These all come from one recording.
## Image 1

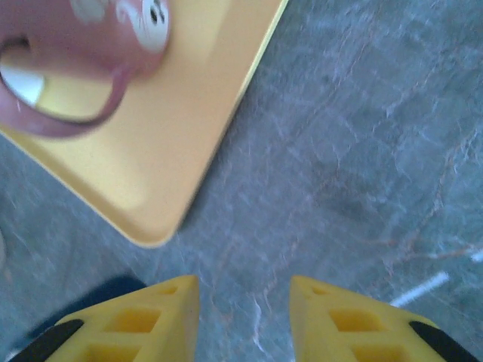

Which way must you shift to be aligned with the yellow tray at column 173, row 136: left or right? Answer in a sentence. To grasp the yellow tray at column 173, row 136, the jaws have to slide left.
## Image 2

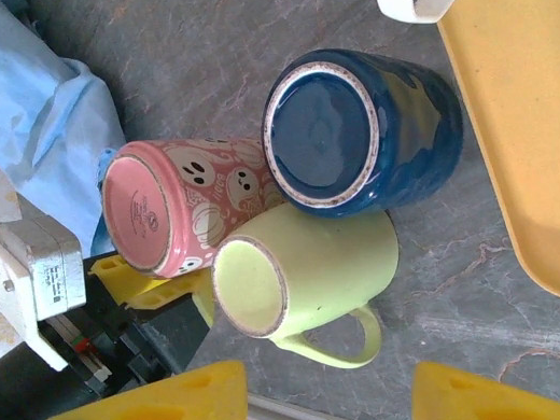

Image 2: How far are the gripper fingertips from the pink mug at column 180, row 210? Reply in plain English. Straight-line range from the fingertips to the pink mug at column 180, row 210: 169 millimetres.
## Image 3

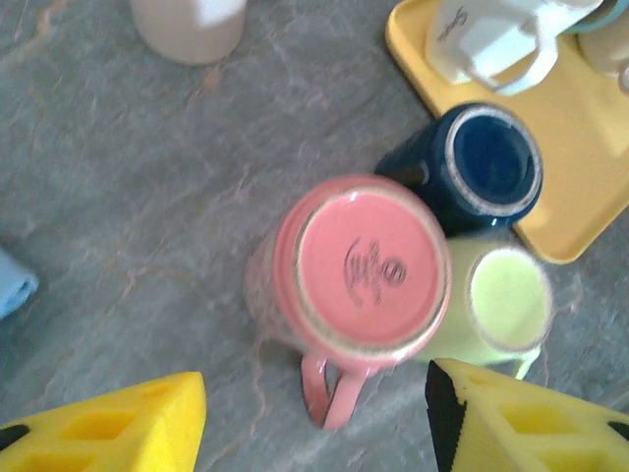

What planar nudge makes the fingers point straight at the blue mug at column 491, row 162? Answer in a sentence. To point right at the blue mug at column 491, row 162, I need to shift 111 millimetres right and 9 millimetres up.
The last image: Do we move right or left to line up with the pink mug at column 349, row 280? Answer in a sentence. Compared with the jaws, the pink mug at column 349, row 280 is off to the right.
